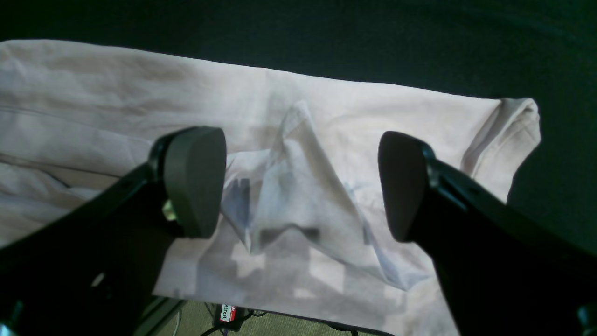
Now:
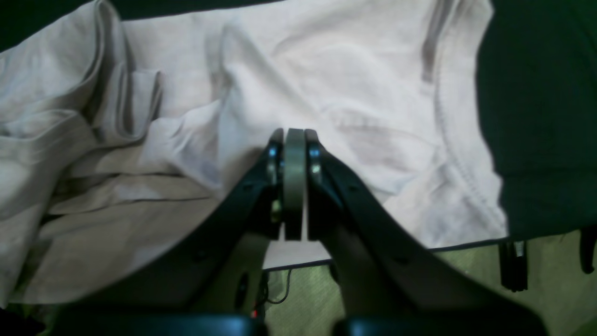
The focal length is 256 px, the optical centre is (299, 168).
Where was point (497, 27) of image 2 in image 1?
[543, 149]
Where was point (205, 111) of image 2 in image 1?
[254, 158]
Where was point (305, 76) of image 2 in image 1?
[350, 150]
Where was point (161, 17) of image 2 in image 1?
[239, 65]
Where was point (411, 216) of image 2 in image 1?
[413, 306]
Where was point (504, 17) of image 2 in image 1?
[552, 142]
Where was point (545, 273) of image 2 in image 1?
out of view
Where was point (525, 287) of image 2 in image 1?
out of view
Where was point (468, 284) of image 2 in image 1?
on the gripper
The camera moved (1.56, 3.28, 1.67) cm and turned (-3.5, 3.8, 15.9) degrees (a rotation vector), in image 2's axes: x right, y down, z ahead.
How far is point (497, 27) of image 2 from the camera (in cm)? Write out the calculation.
Match in image 1: (543, 149)
Lens distortion: small
Without the rotation = (543, 149) rotated by (3.5, -3.8, -15.9) degrees = (500, 74)
Disparity in y = 74 - 27 = 47 px
Pixels from centre = 74 - 168 = -94 px
Depth = (focal length * move down - pixels from centre * move ahead) / disparity = (256 * 3.28 - (-94) * 1.67) / 47 = (839.68 - (-156.98)) / 47 = 996.66 / 47 = 21.2 cm
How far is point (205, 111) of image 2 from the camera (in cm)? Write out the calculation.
Match in image 1: (254, 158)
Lens distortion: small
Without the rotation = (254, 158) rotated by (3.5, -3.8, -15.9) degrees = (233, 158)
Disparity in y = 158 - 111 = 47 px
Pixels from centre = 158 - 168 = -10 px
Depth = (focal length * move down - pixels from centre * move ahead) / disparity = (256 * 3.28 - (-10) * 1.67) / 47 = (839.68 - (-16.7)) / 47 = 856.38 / 47 = 18.2 cm
